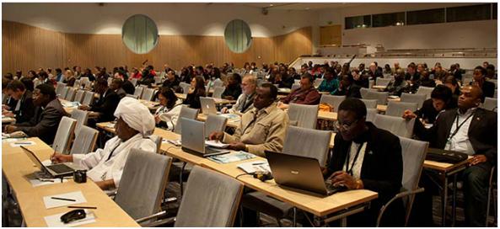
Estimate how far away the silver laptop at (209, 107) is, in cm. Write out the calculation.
Edges: (200, 97), (218, 113)
True span parallel to the image plane ≈ 33.7 cm
Span in the image = √((218 - 200)² + (113 - 97)²) = 24 px
Focal length ≈ 480 px
Distance from the camera = focal length · true span / span in the image = 480 · 33.7 / 24 = 674.0 cm
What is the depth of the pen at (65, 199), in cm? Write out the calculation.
Edges: (50, 197), (76, 200)
True span parallel to the image plane ≈ 14.5 cm
Span in the image = √((76 - 50)² + (200 - 197)²) = 26 px
Distance from the camera = focal length · true span / span in the image = 480 · 14.5 / 26 = 267.7 cm
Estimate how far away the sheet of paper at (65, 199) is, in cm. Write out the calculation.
Edges: (43, 202), (84, 196)
True span parallel to the image plane ≈ 23.0 cm
Span in the image = √((84 - 43)² + (202 - 196)²) = 41 px
Distance from the camera = focal length · true span / span in the image = 480 · 23.0 / 41 = 269.3 cm
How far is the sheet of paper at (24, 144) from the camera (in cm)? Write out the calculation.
Edges: (11, 144), (34, 142)
True span parallel to the image plane ≈ 21.7 cm
Span in the image = √((34 - 11)² + (144 - 142)²) = 23 px
Distance from the camera = focal length · true span / span in the image = 480 · 21.7 / 23 = 452.9 cm
